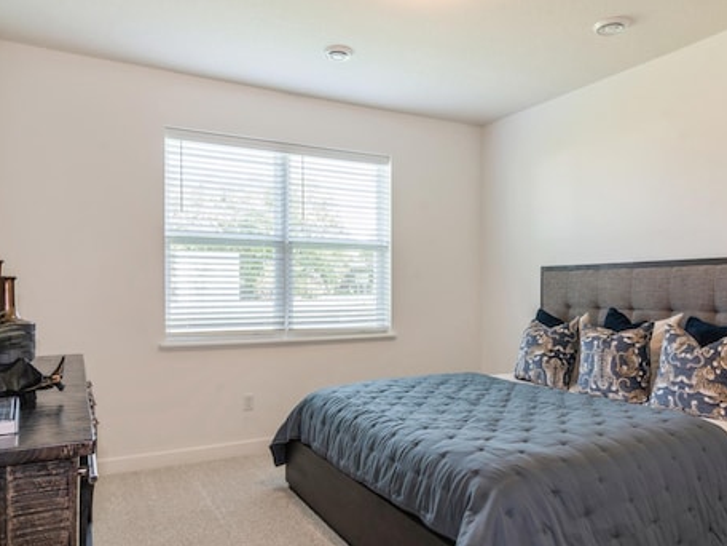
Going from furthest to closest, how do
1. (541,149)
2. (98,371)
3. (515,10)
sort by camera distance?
(541,149)
(98,371)
(515,10)

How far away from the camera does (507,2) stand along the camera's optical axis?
9.14 feet

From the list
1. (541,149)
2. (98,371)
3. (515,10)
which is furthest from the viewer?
(541,149)

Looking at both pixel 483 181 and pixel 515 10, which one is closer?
pixel 515 10

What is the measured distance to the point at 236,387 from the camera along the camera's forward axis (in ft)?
13.4

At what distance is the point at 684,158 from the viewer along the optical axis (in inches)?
129

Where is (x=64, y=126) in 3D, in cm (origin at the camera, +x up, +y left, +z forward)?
(90, 183, 366)

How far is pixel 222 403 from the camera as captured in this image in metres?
4.05

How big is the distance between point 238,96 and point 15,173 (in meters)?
1.46

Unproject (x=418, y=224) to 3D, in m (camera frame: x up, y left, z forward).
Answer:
(0.41, -0.47, 4.78)

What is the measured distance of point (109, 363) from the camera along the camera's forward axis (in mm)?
3740

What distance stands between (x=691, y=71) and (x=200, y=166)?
3170mm

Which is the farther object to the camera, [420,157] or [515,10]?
[420,157]

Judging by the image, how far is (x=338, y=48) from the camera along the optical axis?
3.41m

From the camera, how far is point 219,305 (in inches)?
161

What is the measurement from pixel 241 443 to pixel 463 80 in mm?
2949

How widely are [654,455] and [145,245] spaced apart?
319cm

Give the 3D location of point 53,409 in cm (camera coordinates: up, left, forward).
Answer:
(-34, 76, 148)

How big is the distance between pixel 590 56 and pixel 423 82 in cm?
110

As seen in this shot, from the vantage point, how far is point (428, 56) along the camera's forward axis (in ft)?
11.4

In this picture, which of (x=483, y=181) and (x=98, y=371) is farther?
(x=483, y=181)

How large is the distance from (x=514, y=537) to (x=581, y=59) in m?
2.91

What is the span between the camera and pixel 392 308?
4.69 meters
